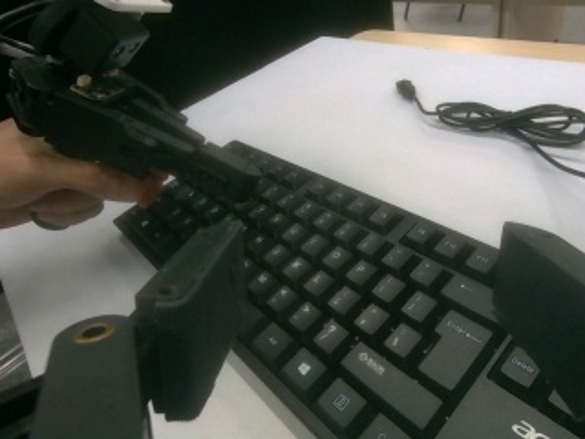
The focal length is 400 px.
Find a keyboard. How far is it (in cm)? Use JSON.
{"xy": [375, 342], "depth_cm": 18.4}
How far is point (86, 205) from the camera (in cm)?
26.6
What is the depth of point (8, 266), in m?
0.328
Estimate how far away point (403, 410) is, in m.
0.159
